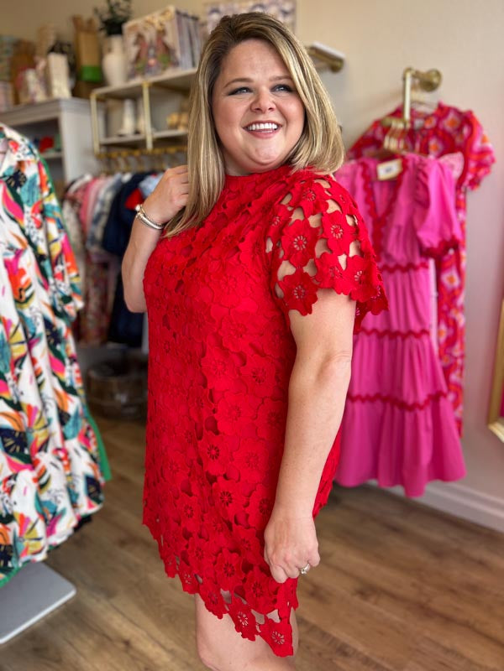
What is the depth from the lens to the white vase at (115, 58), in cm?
318.4
